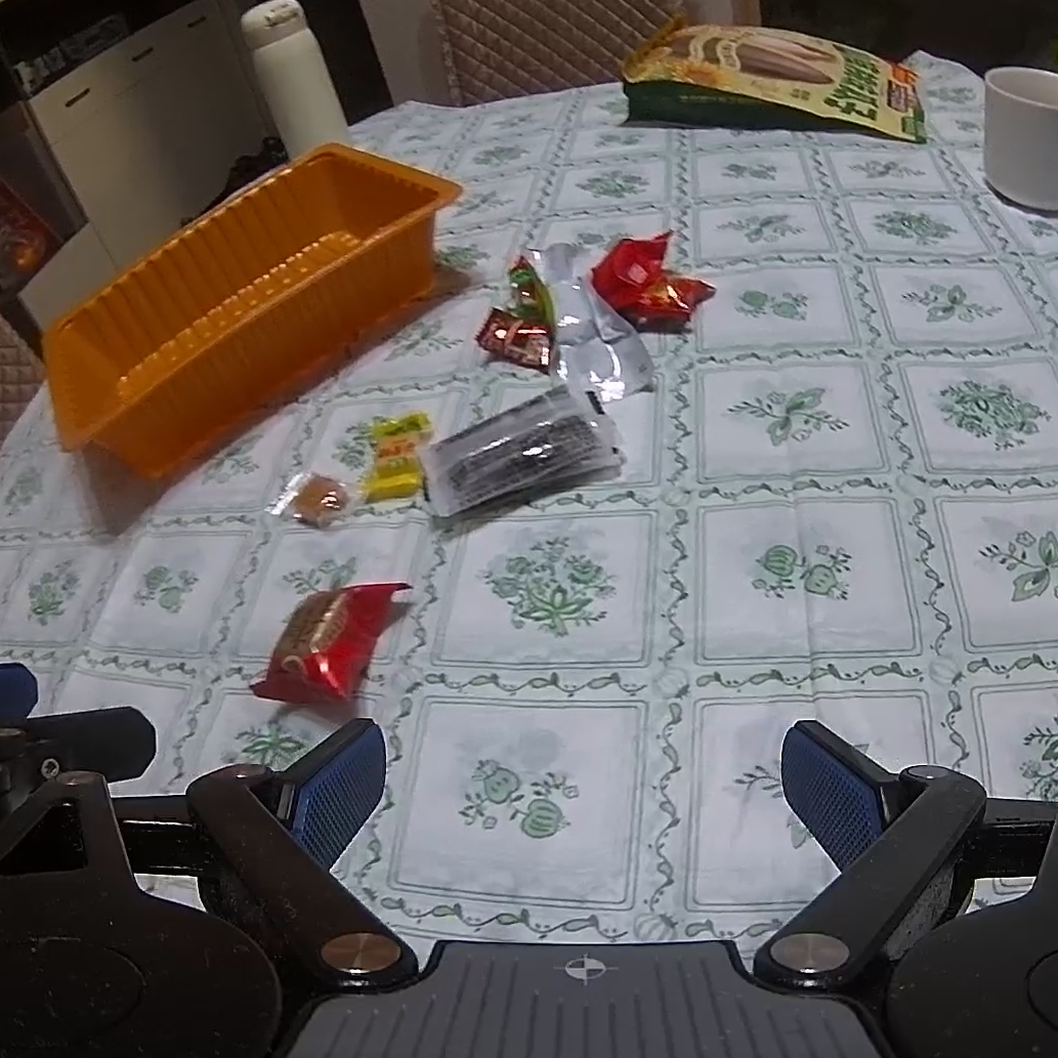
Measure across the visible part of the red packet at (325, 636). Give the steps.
Real size ≈ 3.5 cm
Endpoints: (289, 618), (370, 659)
Apparent size = √((370 − 289)² + (659 − 618)²) = 91 px
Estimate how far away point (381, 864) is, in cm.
24.5
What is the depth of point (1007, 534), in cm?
27.5
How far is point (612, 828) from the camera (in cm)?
24.1
